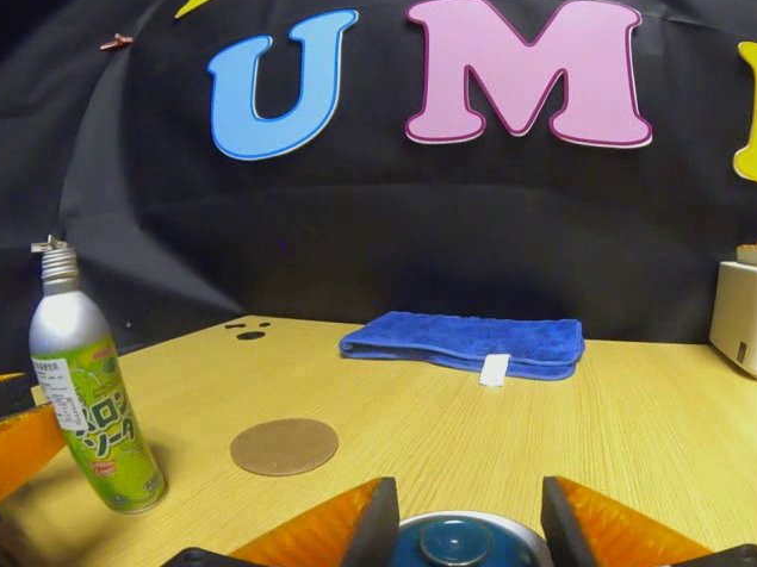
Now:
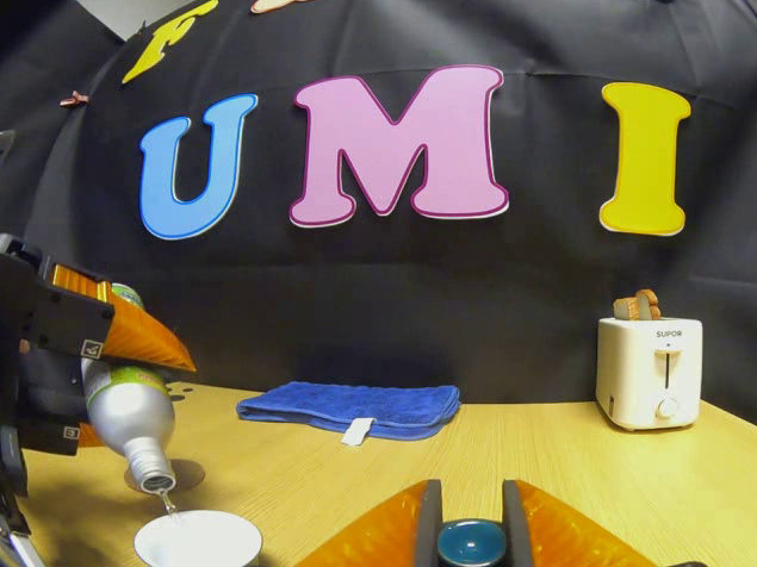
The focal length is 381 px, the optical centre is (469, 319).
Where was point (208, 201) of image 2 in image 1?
[299, 117]
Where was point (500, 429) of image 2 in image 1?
[635, 370]
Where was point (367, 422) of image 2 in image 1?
[503, 359]
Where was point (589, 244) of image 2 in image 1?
[721, 189]
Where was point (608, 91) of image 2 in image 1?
[743, 47]
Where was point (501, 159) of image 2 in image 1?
[643, 93]
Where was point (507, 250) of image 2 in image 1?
[642, 185]
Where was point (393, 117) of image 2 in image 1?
[527, 39]
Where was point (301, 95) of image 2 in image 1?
[414, 11]
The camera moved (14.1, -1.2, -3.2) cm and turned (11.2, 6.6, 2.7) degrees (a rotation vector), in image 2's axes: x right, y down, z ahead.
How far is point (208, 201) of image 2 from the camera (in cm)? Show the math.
Same point in image 1: (299, 117)
Lens distortion: too large to triangulate
Depth: about 58.6 cm
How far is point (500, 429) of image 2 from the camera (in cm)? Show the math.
Same point in image 1: (635, 370)
Lens distortion: too large to triangulate
Depth: about 54.7 cm
